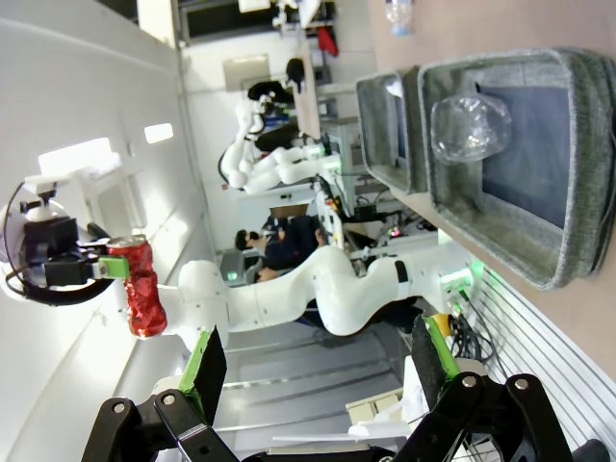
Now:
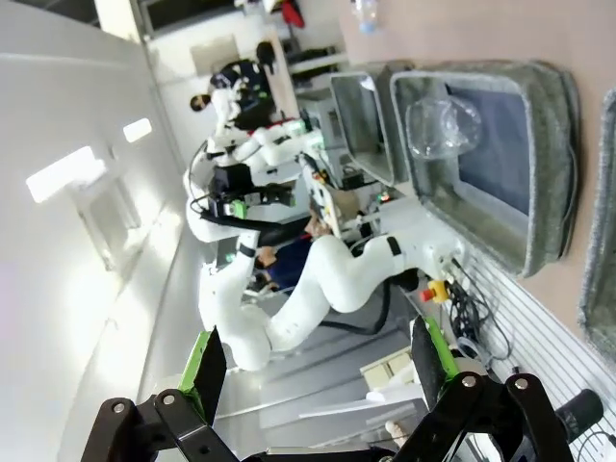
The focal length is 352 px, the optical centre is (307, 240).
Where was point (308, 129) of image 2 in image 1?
[327, 153]
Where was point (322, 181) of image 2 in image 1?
[334, 207]
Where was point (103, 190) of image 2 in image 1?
[114, 183]
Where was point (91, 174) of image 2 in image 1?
[105, 165]
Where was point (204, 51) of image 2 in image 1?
[236, 67]
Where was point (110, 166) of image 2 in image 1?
[125, 162]
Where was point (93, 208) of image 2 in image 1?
[101, 199]
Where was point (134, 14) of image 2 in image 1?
[173, 19]
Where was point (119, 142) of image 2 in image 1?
[138, 141]
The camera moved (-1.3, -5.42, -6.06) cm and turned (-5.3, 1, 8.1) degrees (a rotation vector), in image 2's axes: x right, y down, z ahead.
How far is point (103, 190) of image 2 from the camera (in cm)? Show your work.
Match in image 1: (114, 183)
Lens distortion: too large to triangulate
Estimated depth: about 272.4 cm
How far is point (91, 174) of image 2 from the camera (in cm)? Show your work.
Match in image 1: (105, 165)
Lens distortion: too large to triangulate
Estimated depth: about 257.2 cm
